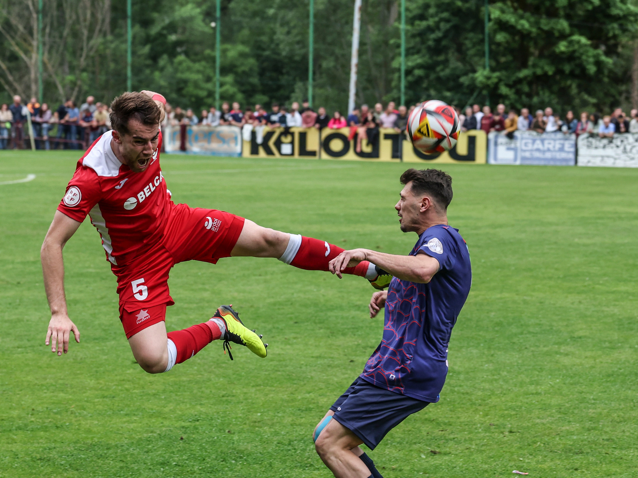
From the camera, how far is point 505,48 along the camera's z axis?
43.8 metres

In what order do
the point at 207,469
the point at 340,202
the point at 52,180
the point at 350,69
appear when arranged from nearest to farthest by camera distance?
the point at 207,469, the point at 340,202, the point at 52,180, the point at 350,69

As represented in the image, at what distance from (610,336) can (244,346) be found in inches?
134

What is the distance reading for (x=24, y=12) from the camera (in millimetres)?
52480

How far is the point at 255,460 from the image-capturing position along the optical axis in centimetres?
507

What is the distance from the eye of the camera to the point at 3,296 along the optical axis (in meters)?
9.33

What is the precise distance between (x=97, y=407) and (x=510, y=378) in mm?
3177

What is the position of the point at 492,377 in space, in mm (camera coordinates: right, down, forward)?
(1381, 1108, 6612)

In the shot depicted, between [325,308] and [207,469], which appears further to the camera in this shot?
[325,308]

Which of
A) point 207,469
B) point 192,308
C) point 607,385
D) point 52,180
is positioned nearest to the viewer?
point 207,469

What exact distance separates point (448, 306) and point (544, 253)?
855cm

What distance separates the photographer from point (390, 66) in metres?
58.2

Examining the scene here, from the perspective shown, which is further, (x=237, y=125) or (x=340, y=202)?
(x=237, y=125)

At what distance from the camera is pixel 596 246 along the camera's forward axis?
1268 cm

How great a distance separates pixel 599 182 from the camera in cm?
2416

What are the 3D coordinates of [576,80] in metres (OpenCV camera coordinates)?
(13.37, -8.26, 43.14)

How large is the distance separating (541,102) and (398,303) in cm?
4080

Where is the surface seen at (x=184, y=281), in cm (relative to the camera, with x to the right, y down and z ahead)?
(-166, 53, 1030)

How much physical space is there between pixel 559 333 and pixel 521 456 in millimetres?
3028

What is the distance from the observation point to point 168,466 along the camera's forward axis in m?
4.96

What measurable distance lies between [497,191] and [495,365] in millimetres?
14498

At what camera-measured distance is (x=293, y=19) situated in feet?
211

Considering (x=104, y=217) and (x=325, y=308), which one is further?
(x=325, y=308)
